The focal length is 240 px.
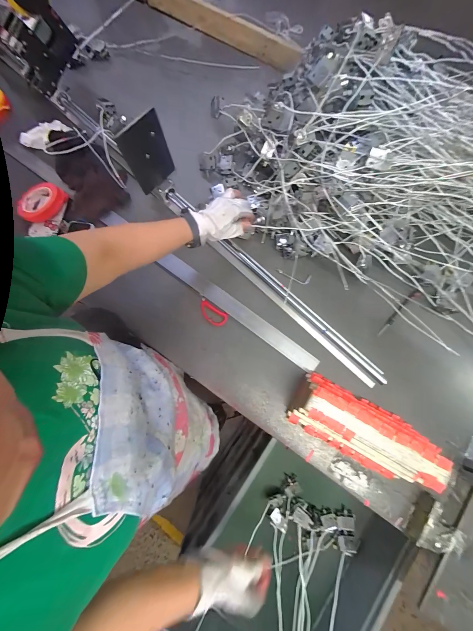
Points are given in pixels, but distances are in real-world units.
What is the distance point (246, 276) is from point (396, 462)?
0.45m

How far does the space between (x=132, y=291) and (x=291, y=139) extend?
44.6 cm

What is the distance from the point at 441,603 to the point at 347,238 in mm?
727

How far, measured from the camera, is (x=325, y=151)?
480 millimetres

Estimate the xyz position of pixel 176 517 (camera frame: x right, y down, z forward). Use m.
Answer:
(-0.273, 0.918, 1.107)

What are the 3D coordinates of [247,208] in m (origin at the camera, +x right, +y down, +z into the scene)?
(0.023, -0.227, 0.517)

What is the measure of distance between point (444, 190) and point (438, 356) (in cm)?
34.2

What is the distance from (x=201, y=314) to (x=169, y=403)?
228 millimetres

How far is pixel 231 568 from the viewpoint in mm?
357

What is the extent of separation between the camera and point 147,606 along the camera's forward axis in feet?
1.03

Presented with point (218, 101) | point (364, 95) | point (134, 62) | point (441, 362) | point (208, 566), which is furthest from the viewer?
point (134, 62)

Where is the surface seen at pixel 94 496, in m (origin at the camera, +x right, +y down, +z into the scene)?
(-0.124, 0.157, 0.212)

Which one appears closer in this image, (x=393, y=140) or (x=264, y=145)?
(x=393, y=140)

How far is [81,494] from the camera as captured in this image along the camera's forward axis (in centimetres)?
20.7

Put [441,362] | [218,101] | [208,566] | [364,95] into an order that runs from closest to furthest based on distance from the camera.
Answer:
[208,566], [364,95], [441,362], [218,101]

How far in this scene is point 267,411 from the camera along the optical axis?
52.7cm

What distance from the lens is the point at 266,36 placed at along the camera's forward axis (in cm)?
67.6

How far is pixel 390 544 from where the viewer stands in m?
0.68

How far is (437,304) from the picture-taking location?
0.55m

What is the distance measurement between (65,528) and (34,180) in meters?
0.81

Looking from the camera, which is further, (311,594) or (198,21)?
(198,21)

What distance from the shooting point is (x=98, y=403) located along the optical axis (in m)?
0.25

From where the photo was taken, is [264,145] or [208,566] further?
[264,145]
